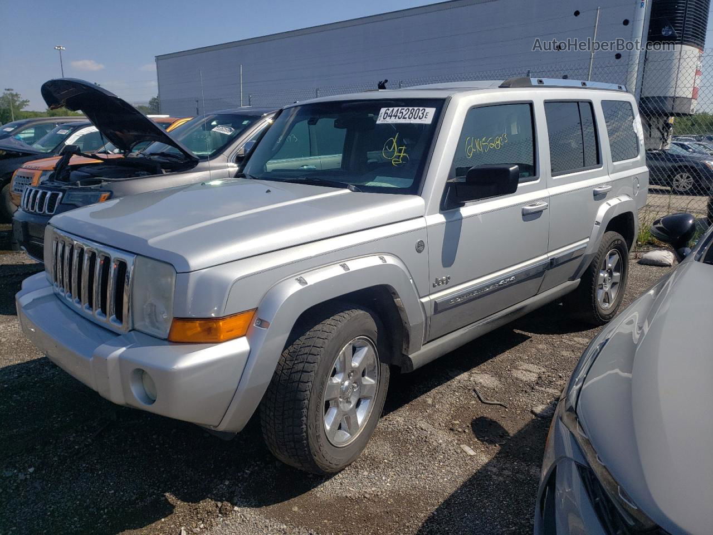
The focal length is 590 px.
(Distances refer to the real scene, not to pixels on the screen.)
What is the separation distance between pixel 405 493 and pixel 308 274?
1.14 metres

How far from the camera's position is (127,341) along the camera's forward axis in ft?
7.96

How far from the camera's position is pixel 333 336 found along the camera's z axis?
8.70ft

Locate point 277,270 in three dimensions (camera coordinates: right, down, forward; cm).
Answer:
(-33, 1, 249)

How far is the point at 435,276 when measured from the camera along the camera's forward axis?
10.5 feet

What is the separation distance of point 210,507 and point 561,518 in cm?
162

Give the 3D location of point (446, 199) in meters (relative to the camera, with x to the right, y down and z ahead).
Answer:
(0.49, -0.37, 3.23)

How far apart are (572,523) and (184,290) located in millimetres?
1567

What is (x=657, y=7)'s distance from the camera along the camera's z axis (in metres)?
12.0

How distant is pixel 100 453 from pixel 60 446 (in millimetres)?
239

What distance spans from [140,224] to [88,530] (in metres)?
1.34

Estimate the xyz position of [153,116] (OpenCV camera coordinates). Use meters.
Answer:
(-3.62, -2.69, 10.55)

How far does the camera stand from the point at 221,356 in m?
2.31

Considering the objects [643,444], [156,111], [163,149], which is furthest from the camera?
[156,111]

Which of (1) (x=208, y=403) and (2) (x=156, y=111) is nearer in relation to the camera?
(1) (x=208, y=403)

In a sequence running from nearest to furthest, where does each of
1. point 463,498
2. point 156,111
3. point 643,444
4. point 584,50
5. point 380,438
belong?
point 643,444 → point 463,498 → point 380,438 → point 584,50 → point 156,111

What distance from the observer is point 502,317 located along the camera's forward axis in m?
3.80

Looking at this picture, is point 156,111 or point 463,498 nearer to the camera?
point 463,498

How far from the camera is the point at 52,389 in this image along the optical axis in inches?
147

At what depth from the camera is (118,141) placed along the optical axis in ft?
18.4

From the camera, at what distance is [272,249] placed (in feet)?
8.23

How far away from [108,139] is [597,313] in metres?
4.68
